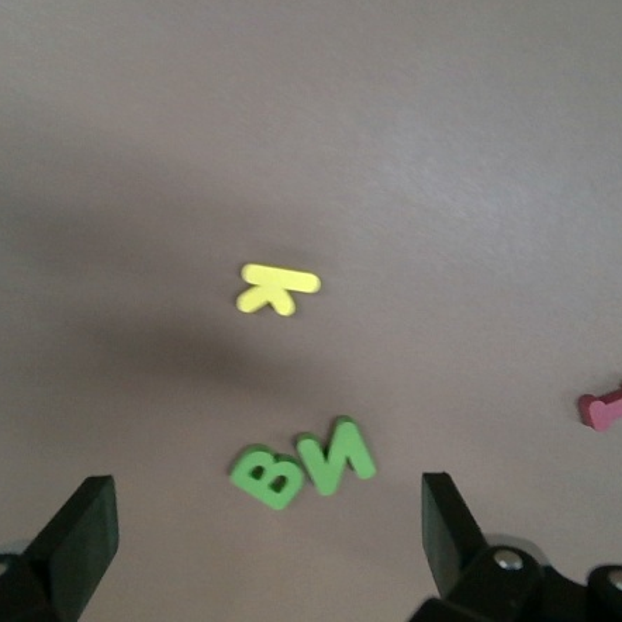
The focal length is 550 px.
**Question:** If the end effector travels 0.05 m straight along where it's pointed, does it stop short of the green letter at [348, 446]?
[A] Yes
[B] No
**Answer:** A

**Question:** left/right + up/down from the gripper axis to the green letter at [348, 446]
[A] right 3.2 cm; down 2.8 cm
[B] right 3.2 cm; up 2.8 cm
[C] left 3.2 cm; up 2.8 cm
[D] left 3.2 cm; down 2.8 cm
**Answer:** A

